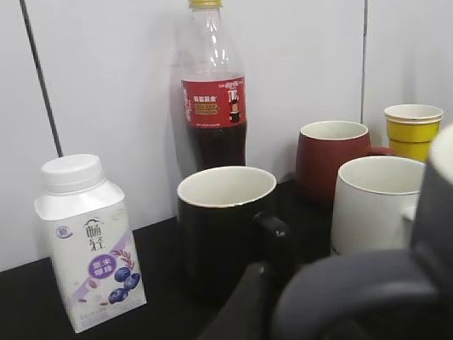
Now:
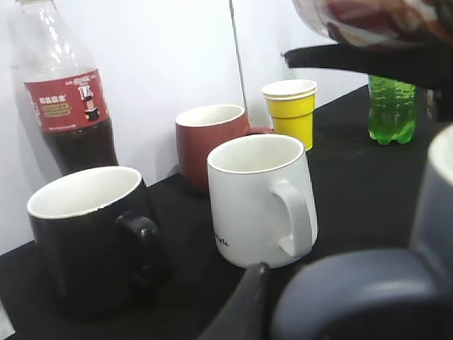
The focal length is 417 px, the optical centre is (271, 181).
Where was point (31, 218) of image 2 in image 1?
[179, 202]
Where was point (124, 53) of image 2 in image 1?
[263, 63]
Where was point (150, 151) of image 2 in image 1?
[268, 156]
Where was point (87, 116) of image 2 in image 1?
[230, 118]
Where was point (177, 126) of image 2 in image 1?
[300, 136]
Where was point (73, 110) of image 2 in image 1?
[220, 110]
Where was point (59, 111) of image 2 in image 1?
[208, 110]
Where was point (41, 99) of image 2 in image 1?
[195, 98]
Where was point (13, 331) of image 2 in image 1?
[145, 300]
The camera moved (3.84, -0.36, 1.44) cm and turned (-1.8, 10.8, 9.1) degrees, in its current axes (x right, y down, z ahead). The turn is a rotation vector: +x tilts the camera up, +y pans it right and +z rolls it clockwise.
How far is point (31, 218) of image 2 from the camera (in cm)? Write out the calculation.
Same point in image 1: (179, 202)
Lens distortion: small
Corrected for the turn = (179, 202) rotated by (1.8, -10.8, -9.1) degrees = (96, 211)
Shift in x = 96 - 31 = 65 px
Pixels from centre = 96 - 271 = -175 px
Depth = (focal length * move right - pixels from centre * move ahead) / shift = (417 * 3.84 - (-175) * 1.44) / 65 = (1601.28 - (-252)) / 65 = 1853.28 / 65 = 28.5 cm
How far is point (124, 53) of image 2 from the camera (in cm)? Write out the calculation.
Same point in image 1: (263, 63)
Lens distortion: small
Corrected for the turn = (263, 63) rotated by (1.8, -10.8, -9.1) degrees = (162, 55)
Shift in x = 162 - 124 = 38 px
Pixels from centre = 162 - 271 = -109 px
Depth = (focal length * move right - pixels from centre * move ahead) / shift = (417 * 3.84 - (-109) * 1.44) / 38 = (1601.28 - (-156.96)) / 38 = 1758.24 / 38 = 46.3 cm
